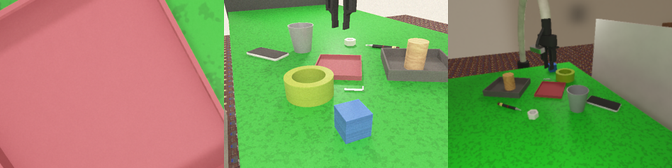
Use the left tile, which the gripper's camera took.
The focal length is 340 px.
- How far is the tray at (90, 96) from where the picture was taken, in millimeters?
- approx. 217 millimeters
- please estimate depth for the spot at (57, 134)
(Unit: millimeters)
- approx. 223 millimeters
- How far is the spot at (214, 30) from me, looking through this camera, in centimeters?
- approx. 20.9 centimeters
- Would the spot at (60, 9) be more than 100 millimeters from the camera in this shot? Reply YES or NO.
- YES
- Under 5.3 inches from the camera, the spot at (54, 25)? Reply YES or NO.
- NO
